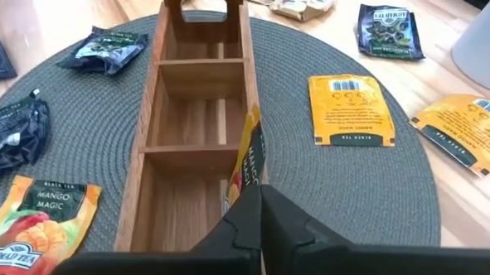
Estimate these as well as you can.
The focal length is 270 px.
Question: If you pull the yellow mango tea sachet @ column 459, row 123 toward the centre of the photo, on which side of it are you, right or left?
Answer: left

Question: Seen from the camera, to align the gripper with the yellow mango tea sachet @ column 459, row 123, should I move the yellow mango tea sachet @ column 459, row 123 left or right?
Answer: left

